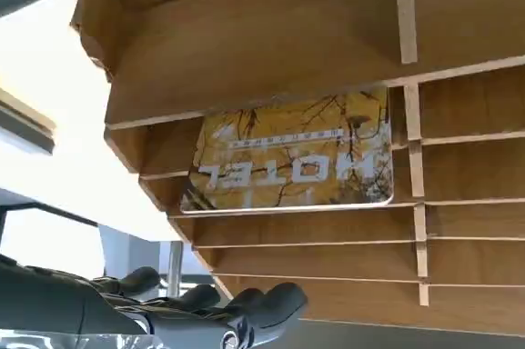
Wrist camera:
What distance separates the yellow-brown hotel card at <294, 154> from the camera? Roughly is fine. 10 cm.
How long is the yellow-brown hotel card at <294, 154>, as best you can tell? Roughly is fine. 5 cm.
